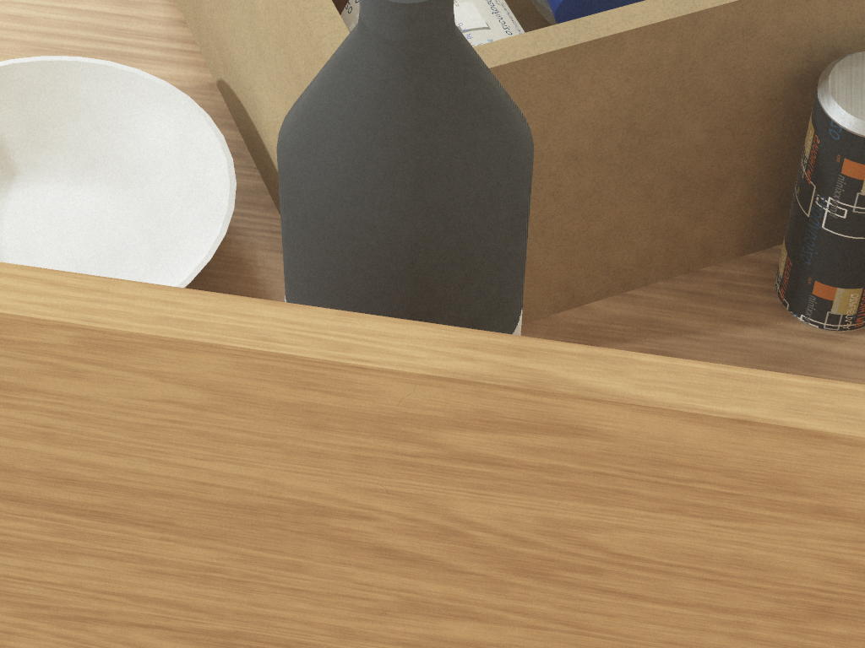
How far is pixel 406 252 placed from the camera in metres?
0.693

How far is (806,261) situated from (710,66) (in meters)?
0.109

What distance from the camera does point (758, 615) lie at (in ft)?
2.309

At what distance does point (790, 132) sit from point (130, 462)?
38.0cm

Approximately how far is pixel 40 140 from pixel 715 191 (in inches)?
12.94

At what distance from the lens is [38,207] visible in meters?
1.006

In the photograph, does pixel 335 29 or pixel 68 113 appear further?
pixel 68 113

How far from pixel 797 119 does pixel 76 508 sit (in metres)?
0.388

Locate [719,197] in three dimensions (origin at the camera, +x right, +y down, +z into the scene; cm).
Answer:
(13.1, -5.8, 95.7)

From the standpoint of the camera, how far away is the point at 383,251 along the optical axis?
0.693 meters

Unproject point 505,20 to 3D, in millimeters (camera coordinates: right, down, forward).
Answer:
(34, -142, 985)

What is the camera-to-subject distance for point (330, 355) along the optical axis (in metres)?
0.638

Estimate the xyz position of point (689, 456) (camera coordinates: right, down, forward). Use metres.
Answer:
(0.079, 0.040, 0.643)

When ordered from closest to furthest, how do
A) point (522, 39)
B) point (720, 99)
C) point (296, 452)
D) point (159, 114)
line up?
point (296, 452) < point (522, 39) < point (720, 99) < point (159, 114)

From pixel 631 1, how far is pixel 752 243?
137 mm

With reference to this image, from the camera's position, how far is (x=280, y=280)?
3.230 ft

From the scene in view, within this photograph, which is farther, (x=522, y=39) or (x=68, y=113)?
(x=68, y=113)

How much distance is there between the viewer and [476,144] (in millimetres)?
686

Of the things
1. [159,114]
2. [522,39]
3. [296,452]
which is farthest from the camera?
[159,114]

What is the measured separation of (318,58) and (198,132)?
0.164m

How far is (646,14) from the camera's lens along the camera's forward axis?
2.804 feet

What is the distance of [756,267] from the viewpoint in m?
0.994

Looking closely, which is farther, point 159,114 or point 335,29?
point 159,114
